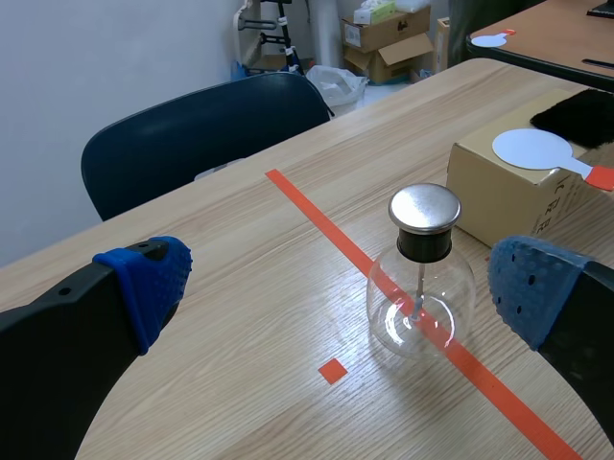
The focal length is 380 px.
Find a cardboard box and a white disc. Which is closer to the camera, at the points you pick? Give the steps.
Cardboard box: pixel (401, 26), depth ≈ 209.1 cm
White disc: pixel (530, 149), depth ≈ 36.4 cm
Comparison: 36.4 < 209.1
Closer: white disc
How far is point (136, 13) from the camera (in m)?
1.26
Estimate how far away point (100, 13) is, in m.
1.10
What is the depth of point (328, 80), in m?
2.15
